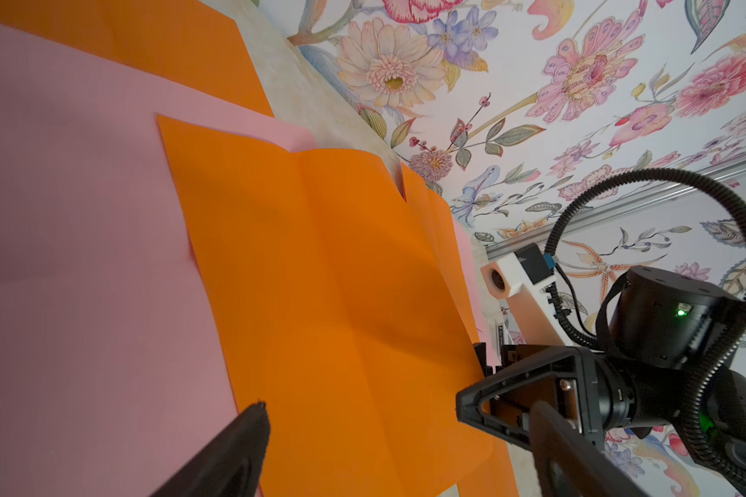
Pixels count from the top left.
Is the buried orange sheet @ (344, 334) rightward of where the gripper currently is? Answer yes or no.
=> No
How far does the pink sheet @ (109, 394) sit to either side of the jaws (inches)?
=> Left: 4.6 inches
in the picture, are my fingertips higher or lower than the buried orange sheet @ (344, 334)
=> Lower
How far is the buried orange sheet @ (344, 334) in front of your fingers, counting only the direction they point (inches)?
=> 4.9 inches
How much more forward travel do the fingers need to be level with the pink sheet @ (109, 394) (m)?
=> 0.019 meters
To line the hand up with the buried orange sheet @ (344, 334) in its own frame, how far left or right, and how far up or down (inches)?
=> Left: 1.8 inches / down: 3.0 inches
